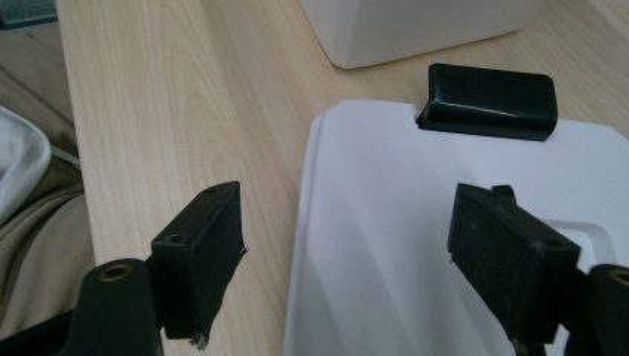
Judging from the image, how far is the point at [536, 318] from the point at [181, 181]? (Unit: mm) Somewhere around 169 mm.
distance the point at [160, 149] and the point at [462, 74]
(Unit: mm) ~173 mm
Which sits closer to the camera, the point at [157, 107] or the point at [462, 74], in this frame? Looks like the point at [462, 74].
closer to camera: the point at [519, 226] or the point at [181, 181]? The point at [519, 226].
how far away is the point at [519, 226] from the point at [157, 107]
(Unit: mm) Estimated: 201 mm.
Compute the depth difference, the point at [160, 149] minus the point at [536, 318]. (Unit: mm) Something like 117 mm.
